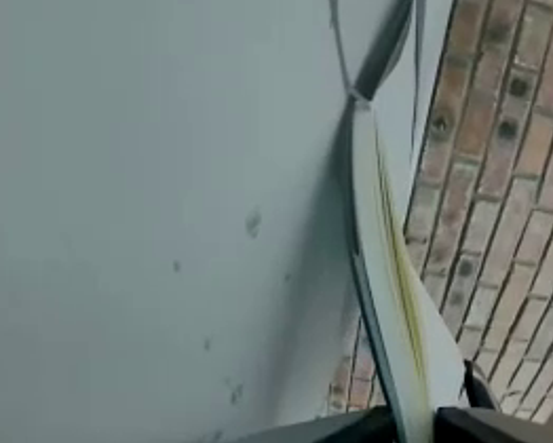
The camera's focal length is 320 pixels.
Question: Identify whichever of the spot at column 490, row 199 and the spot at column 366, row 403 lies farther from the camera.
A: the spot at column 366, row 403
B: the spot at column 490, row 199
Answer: A

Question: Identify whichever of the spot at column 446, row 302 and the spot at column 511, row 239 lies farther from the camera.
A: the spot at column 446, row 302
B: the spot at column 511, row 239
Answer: A

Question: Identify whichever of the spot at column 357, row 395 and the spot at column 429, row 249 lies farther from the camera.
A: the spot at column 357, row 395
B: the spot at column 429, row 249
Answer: A

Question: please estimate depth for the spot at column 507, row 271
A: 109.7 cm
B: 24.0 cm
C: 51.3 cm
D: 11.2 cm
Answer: C

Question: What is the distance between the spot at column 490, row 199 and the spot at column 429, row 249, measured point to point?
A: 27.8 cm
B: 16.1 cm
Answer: B

